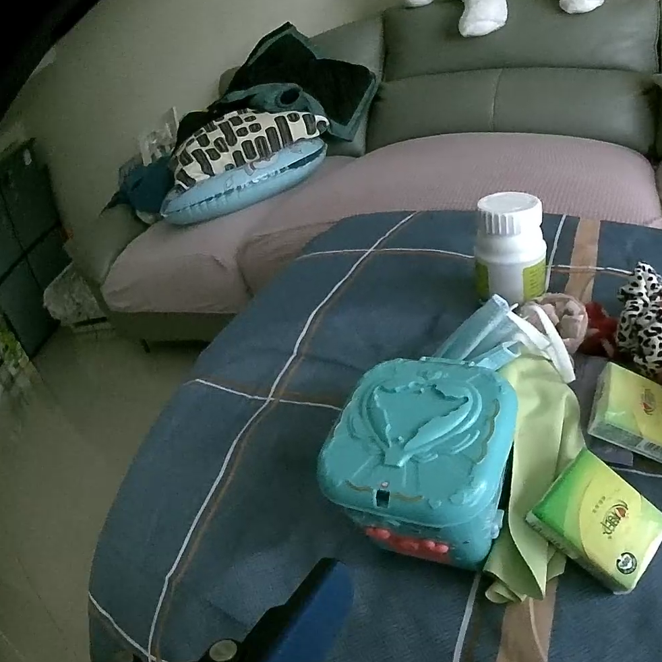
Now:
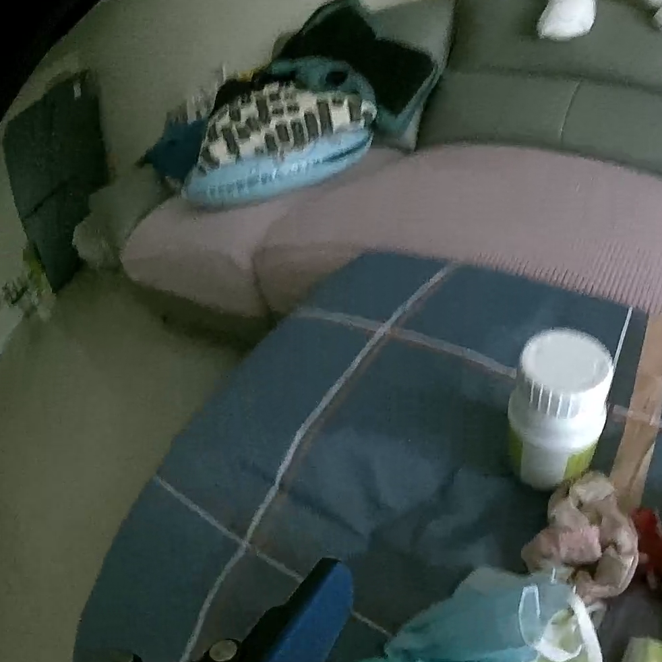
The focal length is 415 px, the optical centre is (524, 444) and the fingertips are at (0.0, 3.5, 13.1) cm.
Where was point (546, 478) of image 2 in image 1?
[509, 294]
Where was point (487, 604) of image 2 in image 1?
[471, 317]
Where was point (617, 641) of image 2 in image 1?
[588, 388]
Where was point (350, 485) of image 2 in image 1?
[354, 341]
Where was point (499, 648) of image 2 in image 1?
[487, 349]
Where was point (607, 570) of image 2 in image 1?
[566, 329]
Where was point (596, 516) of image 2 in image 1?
[551, 302]
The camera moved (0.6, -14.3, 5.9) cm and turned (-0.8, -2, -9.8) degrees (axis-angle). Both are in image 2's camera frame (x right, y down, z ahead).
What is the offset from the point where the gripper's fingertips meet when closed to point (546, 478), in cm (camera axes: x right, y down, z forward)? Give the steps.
Same point in image 1: (509, 294)
Lens distortion: small
Without the rotation = (509, 294) rotated by (0.8, 2, 9.8) degrees = (550, 288)
Shift in y = 288 - 478 = -190 px
Pixels from centre = 288 - 444 = -156 px
Depth = (focal length * move down - pixels from centre * move ahead) / shift = (415 * (-14.3) - (-156) * 5.9) / (-190) = (-5934.5 - (-920.4)) / (-190) = -5014.1 / (-190) = 26.4 cm
Right of the camera = (x - centre x) * depth / focal length = (546 - 524) * 26.4 / 415 = 1.4 cm
Down from the camera = (y - centre y) * depth / focal length = (478 - 444) * 26.4 / 415 = 2.2 cm
From the fingertips = (right, down, depth) - fingertips = (1.4, 2.2, 26.4) - (0.0, 3.5, 13.1) = (1.4, -1.3, 13.3) cm
Between the fingers? no
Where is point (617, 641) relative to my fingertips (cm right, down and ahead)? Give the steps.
Same point in image 1: (588, 388)
Lens distortion: too large to triangulate
Depth: about 21.1 cm
Right of the camera: about 5.2 cm
Down from the camera: about 11.1 cm
From the fingertips = (right, down, depth) - fingertips = (5.2, 11.1, 21.1) - (0.0, 3.5, 13.1) = (5.2, 7.6, 8.0) cm
Between the fingers? no
